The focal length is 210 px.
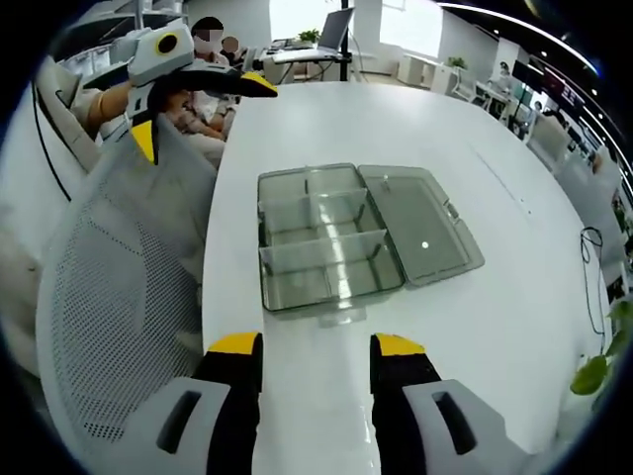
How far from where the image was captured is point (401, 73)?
10.237 ft

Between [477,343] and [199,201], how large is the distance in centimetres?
41.3

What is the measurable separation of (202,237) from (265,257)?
5.93 inches

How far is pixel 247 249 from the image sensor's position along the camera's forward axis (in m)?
0.229

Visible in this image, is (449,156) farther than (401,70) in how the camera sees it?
No

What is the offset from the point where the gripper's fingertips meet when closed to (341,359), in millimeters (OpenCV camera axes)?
(18, 43, 40)

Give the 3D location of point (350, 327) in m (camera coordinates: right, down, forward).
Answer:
(0.031, 0.079, 0.183)

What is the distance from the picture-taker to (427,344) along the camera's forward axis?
0.550ft

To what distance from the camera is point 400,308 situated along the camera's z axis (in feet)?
0.625

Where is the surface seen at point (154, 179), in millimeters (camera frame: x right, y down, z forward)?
(-211, -81, 203)

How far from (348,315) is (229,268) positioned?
140mm

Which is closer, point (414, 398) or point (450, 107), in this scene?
point (414, 398)

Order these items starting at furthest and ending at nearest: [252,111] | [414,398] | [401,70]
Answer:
[401,70] → [252,111] → [414,398]

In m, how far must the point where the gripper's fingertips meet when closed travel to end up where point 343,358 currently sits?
0.062

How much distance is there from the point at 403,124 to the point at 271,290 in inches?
18.30

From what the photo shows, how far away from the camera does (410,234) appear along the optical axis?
205 millimetres

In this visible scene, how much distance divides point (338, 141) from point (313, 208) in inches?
8.24

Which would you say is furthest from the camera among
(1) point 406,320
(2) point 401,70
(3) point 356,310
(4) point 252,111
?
(2) point 401,70

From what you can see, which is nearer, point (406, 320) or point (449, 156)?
point (406, 320)

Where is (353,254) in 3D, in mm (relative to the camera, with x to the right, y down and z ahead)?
(36, 13, 208)

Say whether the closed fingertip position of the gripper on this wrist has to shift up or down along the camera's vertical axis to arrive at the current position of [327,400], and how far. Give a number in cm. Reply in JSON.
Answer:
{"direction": "down", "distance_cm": 7.6}

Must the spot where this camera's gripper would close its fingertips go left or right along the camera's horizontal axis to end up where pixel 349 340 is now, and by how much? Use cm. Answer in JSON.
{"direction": "right", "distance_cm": 2.6}

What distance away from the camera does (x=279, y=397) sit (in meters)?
0.146

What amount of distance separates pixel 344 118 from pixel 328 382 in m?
0.483

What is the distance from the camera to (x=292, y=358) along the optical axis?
166mm

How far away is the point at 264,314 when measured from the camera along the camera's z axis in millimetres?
189

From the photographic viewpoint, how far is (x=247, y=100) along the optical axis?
1.713 ft
